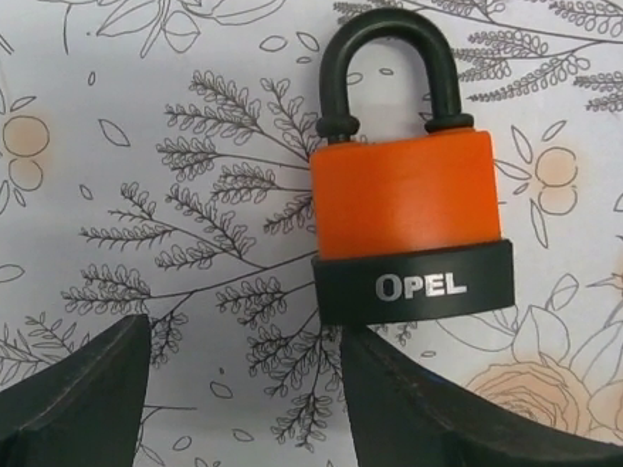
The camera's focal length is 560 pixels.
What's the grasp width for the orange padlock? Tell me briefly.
Edge to edge, the orange padlock spans 4.1 cm.

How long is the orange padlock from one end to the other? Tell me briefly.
The estimate for the length of the orange padlock is 7.2 cm.

